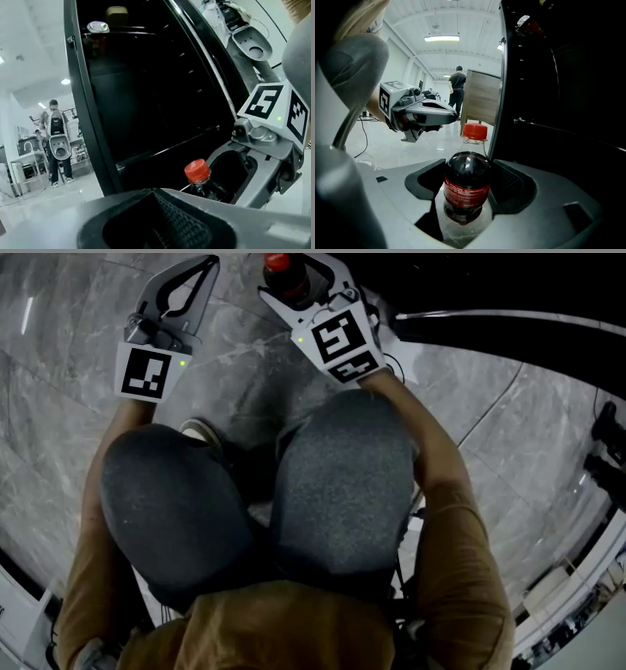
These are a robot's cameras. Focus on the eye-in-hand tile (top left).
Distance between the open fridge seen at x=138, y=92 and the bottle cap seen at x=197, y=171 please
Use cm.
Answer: 44.8 centimeters.
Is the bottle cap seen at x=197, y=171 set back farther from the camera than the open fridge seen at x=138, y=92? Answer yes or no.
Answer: No.
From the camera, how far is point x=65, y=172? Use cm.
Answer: 204.3 centimeters.
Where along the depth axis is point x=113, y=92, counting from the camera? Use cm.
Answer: 50.1 centimeters.
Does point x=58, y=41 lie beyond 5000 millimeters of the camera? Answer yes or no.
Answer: No.
